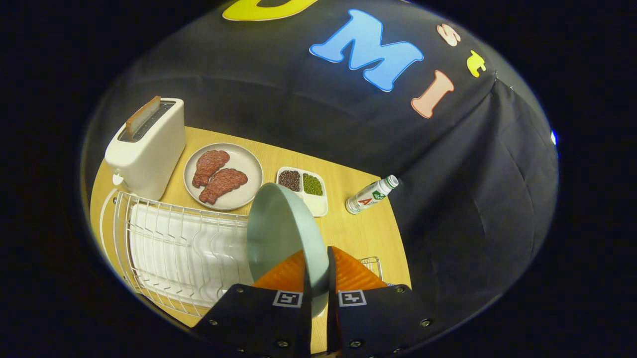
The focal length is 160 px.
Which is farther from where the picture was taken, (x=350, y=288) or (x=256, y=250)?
(x=256, y=250)

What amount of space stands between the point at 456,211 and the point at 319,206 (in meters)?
0.81

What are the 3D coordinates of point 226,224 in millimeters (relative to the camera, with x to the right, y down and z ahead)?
(-206, 96, 293)

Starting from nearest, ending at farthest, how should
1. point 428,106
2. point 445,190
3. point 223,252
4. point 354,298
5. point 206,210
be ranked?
point 354,298
point 223,252
point 206,210
point 428,106
point 445,190

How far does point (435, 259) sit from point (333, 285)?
1081 mm

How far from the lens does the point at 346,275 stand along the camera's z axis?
91 mm

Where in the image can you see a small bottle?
[372,195]

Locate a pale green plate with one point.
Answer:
(278, 233)

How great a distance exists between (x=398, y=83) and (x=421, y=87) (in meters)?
0.12

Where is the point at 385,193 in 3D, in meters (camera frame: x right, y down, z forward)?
(0.178, 0.027, 0.446)

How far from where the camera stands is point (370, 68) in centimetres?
38.7

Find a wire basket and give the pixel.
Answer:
(373, 263)

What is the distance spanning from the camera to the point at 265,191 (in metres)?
0.20

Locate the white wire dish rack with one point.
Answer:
(174, 243)

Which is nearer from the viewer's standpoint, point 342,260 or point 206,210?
point 342,260

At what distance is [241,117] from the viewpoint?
467 millimetres

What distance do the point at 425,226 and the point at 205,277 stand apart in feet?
3.52

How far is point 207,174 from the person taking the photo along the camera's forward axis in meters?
0.33

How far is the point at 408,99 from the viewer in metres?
0.51

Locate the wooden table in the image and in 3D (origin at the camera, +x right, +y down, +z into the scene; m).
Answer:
(358, 228), at (0.116, 0.165, 0.514)

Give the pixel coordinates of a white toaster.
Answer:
(147, 149)

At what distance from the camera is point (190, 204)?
10.96 inches

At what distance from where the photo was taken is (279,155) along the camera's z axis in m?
0.52
